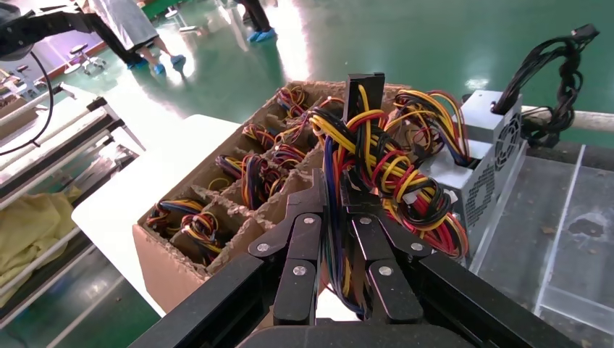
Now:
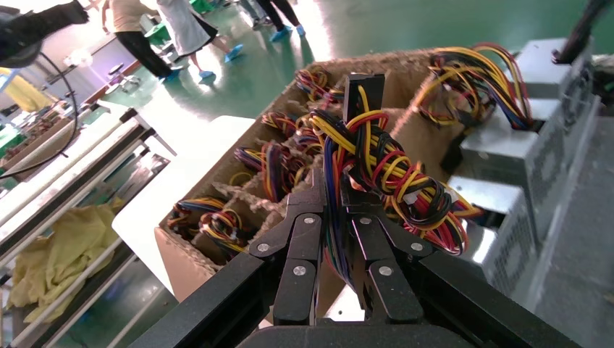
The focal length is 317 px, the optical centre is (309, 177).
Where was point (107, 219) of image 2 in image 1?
[63, 208]
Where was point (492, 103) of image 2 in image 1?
[441, 140]
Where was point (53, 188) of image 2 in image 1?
[5, 173]
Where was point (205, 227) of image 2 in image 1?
[187, 227]
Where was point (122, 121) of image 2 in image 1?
[89, 109]
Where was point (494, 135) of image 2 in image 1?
[441, 167]
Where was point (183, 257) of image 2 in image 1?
[164, 254]
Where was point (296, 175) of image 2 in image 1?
[272, 185]
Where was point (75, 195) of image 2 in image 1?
[30, 182]
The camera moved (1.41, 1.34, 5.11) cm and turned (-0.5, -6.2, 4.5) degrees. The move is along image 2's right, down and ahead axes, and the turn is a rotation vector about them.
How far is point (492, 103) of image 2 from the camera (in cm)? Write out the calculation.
In image 1: (441, 140)
Lens distortion: small
Corrected for the turn = (441, 140) rotated by (0.5, 6.2, -4.5) degrees = (480, 123)
Disparity in y = 123 - 103 = 20 px
Pixels from centre = 123 - 177 = -54 px
Depth = (focal length * move down - pixels from centre * move ahead) / disparity = (317 * 1.34 - (-54) * 5.11) / 20 = (424.78 - (-275.94)) / 20 = 700.72 / 20 = 35.0 cm
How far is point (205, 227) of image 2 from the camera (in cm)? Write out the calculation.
In image 1: (187, 227)
Lens distortion: small
Corrected for the turn = (187, 227) rotated by (0.5, 6.2, -4.5) degrees = (229, 230)
Disparity in x = 229 - 205 = 24 px
Pixels from centre = 229 - 309 = -80 px
Depth = (focal length * move right - pixels from centre * move ahead) / disparity = (317 * 1.41 - (-80) * 5.11) / 24 = (446.97 - (-408.8)) / 24 = 855.77 / 24 = 35.7 cm
